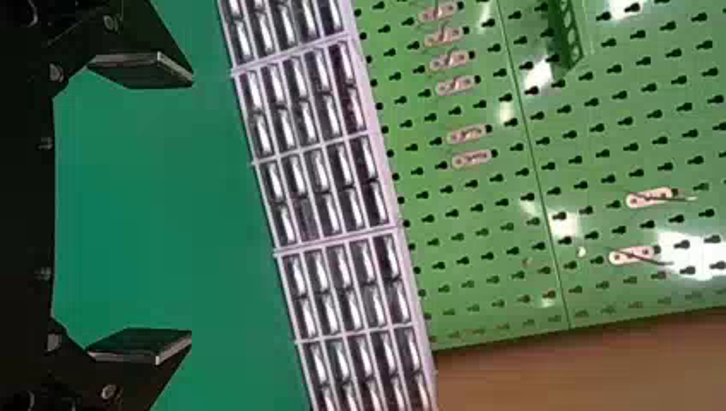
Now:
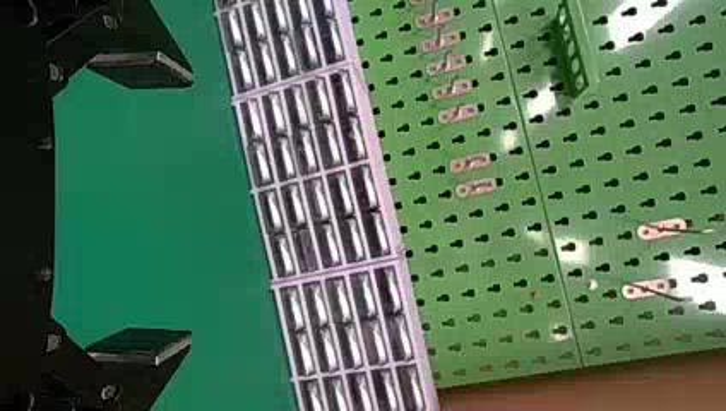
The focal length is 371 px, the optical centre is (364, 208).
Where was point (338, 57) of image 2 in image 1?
[336, 28]
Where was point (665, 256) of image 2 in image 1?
[651, 223]
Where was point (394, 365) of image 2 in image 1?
[393, 328]
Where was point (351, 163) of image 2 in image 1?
[350, 135]
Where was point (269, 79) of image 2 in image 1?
[268, 51]
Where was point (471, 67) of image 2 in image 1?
[468, 38]
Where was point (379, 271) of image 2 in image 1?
[378, 239]
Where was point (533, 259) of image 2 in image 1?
[525, 228]
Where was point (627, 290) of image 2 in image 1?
[614, 256]
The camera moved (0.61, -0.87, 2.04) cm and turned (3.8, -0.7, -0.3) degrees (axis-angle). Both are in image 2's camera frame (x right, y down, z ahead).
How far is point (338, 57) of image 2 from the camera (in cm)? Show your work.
Same point in image 1: (336, 28)
Lens distortion: small
With the camera's turn undone = (336, 28) rotated by (-3.8, 0.7, 0.3) degrees = (342, 57)
Parallax in x = 342 − 338 = 4 px, too small to triangulate
Depth ≈ 61.2 cm
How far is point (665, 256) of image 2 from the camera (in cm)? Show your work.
Same point in image 1: (651, 223)
Lens distortion: small
With the camera's turn undone = (651, 223) rotated by (-3.8, 0.7, 0.3) degrees = (660, 250)
Parallax in y = 250 − 256 = -6 px, too small to triangulate
Depth ≈ 66.2 cm
